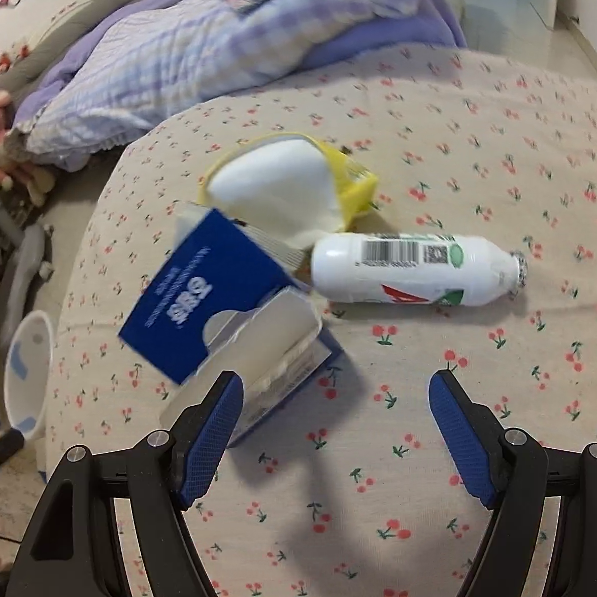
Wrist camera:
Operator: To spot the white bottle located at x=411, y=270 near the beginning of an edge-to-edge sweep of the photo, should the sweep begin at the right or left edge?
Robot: right
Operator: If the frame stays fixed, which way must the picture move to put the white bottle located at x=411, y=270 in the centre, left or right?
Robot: left
